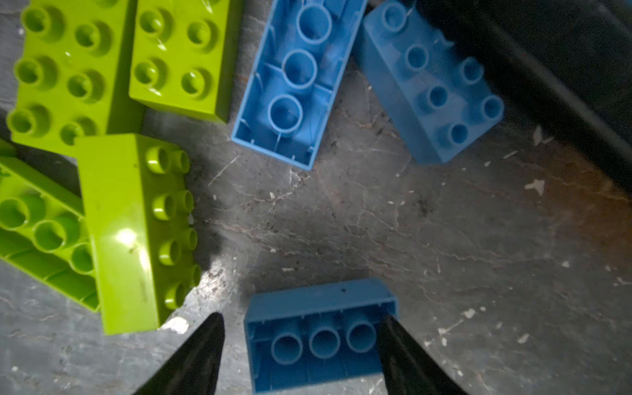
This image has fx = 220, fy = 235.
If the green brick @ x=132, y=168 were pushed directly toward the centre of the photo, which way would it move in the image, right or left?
right
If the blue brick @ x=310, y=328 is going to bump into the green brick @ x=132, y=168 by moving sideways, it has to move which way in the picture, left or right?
left
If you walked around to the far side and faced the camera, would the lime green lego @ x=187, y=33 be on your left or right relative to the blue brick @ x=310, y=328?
right
